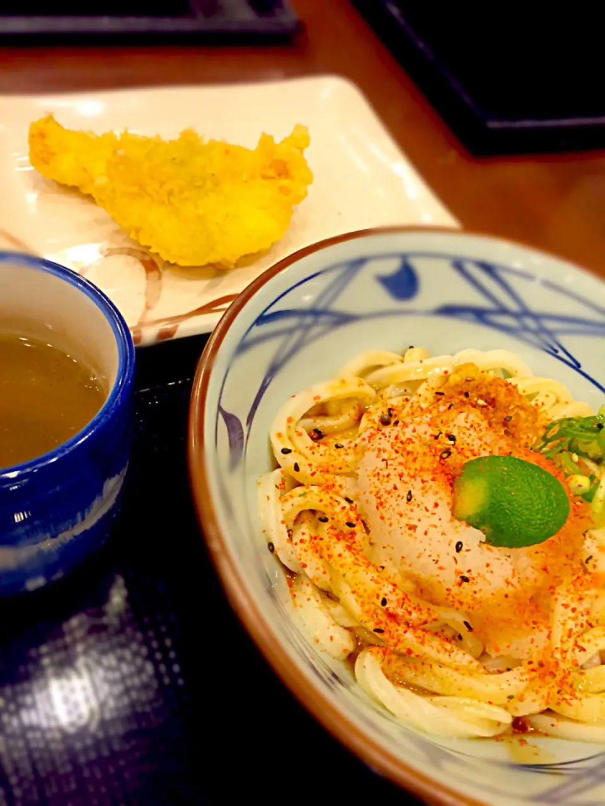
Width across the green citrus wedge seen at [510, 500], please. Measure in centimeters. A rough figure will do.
3 cm.

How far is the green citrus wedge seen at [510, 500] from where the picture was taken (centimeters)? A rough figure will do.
25 cm.

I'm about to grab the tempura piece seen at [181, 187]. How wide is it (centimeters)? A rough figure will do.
5 cm.

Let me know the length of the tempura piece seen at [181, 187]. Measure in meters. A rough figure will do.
0.10 m.

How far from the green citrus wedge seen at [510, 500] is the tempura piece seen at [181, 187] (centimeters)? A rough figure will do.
19 cm.

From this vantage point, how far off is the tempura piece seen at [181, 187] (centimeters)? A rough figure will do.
37 cm.

